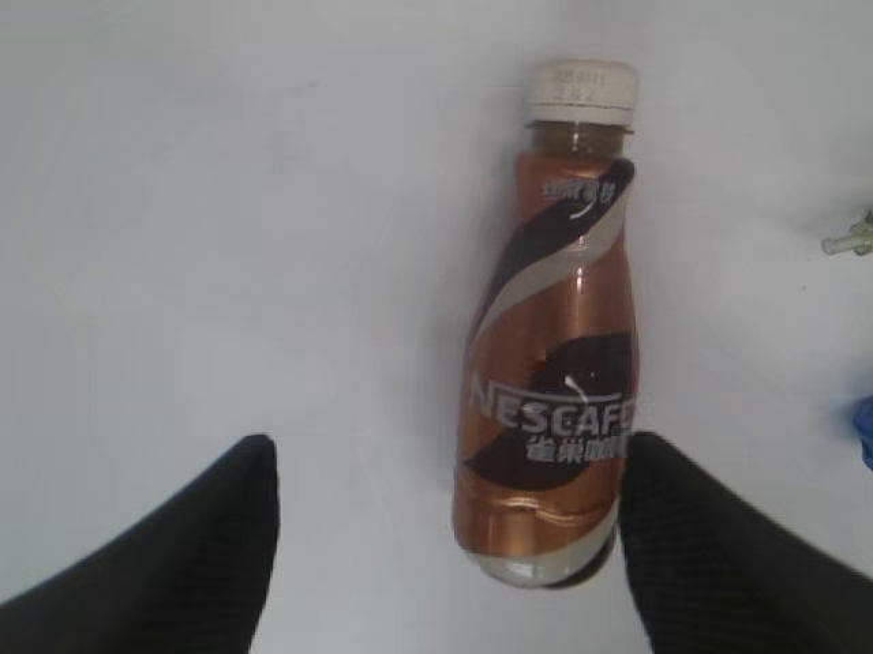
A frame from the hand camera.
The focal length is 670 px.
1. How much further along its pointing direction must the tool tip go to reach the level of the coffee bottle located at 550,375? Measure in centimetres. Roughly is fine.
8cm.
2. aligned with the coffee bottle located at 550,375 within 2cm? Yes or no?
No.
